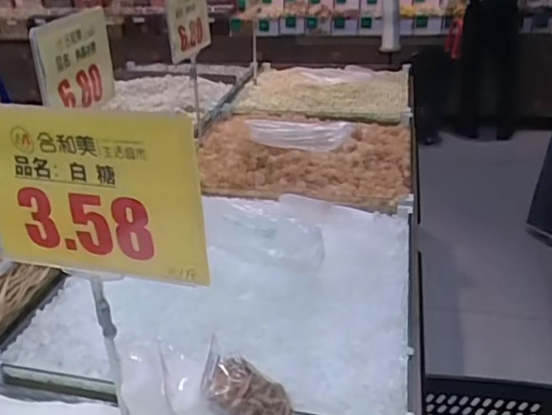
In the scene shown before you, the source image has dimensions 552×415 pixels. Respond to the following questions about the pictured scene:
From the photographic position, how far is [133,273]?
69.1cm

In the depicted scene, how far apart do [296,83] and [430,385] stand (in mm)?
1503

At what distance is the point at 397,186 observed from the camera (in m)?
1.695

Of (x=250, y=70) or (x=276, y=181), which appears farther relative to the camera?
(x=250, y=70)

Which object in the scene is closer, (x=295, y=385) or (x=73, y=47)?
(x=295, y=385)

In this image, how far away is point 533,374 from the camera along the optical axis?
91.29 inches

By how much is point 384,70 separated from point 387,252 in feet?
5.691

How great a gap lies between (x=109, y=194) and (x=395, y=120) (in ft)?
5.917

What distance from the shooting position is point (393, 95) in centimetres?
250.2

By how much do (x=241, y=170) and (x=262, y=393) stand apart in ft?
3.221

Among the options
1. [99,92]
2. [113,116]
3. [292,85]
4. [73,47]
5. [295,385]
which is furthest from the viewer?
[292,85]

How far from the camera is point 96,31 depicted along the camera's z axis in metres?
1.203

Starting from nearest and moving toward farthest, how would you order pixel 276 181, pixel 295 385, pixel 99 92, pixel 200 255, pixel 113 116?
pixel 113 116 < pixel 200 255 < pixel 295 385 < pixel 99 92 < pixel 276 181

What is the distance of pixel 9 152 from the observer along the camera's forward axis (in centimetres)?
65.6

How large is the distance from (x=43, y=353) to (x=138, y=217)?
53.5 centimetres

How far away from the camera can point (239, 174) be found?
1731mm

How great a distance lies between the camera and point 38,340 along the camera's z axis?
106.1cm

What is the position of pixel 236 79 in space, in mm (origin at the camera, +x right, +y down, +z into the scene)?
(-180, -579, 2570)

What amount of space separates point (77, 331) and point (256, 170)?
0.815 meters

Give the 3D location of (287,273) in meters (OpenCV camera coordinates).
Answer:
(0.021, 0.128, 1.109)

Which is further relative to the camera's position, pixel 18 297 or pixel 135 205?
pixel 18 297

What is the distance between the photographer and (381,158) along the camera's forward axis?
1.892m

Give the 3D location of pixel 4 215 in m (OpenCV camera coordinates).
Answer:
(-0.341, 0.010, 0.697)
